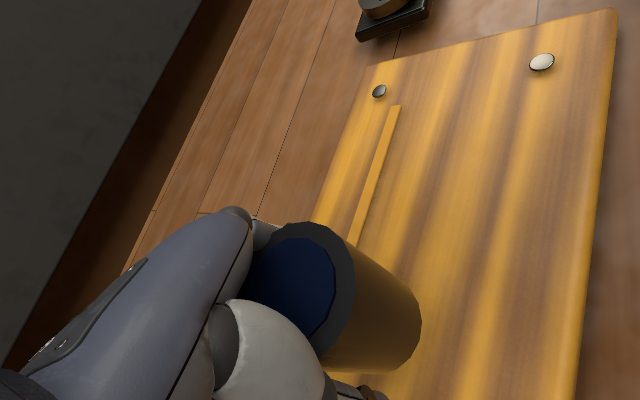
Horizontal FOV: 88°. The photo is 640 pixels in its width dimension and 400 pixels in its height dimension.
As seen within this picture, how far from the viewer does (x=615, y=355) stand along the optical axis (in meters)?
0.174

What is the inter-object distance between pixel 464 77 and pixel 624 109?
11.2 centimetres

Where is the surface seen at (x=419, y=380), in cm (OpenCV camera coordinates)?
(6.2, 11.2, 20.8)

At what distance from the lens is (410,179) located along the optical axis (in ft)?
0.907

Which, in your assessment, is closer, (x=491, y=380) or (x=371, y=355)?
(x=371, y=355)

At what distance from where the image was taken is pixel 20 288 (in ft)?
2.302

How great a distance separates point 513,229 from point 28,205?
2.932 ft

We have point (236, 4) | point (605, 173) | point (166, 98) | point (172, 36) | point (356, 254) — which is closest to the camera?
point (356, 254)

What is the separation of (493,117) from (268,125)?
315 mm

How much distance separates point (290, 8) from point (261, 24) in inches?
3.26

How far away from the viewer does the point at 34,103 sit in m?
0.718

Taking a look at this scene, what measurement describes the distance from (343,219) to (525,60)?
19.2cm

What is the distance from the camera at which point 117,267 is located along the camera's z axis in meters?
1.070

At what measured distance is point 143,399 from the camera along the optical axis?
66 mm

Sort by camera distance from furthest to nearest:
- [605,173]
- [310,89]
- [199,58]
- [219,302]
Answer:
[199,58]
[310,89]
[605,173]
[219,302]

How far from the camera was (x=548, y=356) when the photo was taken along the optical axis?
6.93 inches

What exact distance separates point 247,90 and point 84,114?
47.3 centimetres

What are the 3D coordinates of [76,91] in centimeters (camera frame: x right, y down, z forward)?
(-56.3, -25.1, 77.4)

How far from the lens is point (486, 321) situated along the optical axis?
20.0cm

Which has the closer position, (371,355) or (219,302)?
(219,302)

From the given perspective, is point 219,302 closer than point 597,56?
Yes

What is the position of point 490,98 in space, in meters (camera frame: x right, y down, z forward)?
(0.135, -0.080, 0.264)

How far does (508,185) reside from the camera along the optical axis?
0.744 feet
